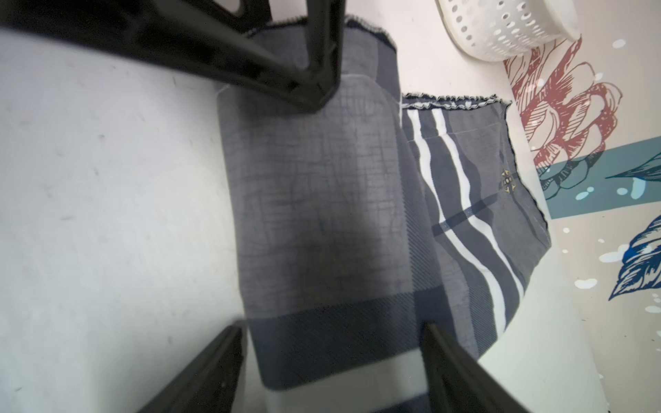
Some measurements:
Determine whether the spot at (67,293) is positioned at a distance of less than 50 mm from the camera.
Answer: No.
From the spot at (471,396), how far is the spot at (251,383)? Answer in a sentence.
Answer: That's roughly 80 mm.
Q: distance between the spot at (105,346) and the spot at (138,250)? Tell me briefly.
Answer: Around 29 mm, point to point.
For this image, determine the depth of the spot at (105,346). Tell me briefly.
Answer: About 75 mm.
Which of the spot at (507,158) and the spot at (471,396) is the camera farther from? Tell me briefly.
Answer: Probably the spot at (507,158).
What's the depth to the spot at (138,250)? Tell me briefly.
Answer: Looks like 84 mm.
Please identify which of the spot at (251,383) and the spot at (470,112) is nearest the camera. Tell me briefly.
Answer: Going with the spot at (251,383).
